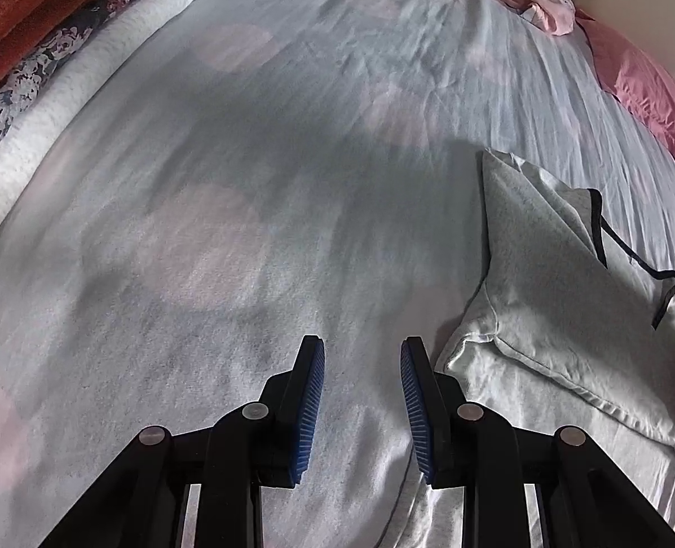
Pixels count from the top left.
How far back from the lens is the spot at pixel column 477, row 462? About 6.0 cm.
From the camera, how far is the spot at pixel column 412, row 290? The depth is 20.1 cm.
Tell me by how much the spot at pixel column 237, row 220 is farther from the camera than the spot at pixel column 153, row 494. The gap is 13.5 cm.
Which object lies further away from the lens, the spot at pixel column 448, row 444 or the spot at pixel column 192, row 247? I'd go with the spot at pixel column 192, row 247.
